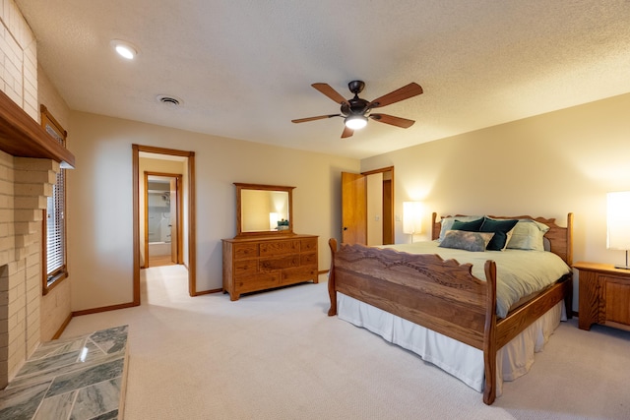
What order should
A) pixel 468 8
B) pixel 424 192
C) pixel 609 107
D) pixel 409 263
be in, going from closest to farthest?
pixel 468 8 < pixel 409 263 < pixel 609 107 < pixel 424 192

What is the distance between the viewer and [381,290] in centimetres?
248

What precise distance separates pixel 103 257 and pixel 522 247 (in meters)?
5.03

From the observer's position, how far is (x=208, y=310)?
326 centimetres

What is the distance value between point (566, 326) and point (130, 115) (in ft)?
18.1

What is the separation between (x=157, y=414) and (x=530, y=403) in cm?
230

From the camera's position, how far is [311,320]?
2.91 meters

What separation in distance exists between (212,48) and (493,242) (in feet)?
11.2

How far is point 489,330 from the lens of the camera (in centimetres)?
166

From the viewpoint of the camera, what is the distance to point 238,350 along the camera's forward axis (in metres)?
2.29

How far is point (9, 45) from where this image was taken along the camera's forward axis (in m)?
1.46

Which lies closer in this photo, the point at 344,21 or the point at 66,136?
the point at 344,21

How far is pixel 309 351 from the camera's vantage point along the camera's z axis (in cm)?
226

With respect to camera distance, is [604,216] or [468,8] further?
[604,216]

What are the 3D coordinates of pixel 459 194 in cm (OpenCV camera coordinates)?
(223, -24, 402)

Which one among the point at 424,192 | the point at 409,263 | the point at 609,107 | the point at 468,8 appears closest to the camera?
the point at 468,8

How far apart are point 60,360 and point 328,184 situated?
4.29 meters

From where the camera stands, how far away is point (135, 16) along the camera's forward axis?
5.29 ft

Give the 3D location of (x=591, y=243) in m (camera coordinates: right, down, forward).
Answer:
(3.10, 0.38, 2.92)

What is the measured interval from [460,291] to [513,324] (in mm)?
449

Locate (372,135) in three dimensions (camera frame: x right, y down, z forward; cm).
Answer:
(88, -114, 398)

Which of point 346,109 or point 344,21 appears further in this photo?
point 346,109

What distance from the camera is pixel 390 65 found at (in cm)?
214
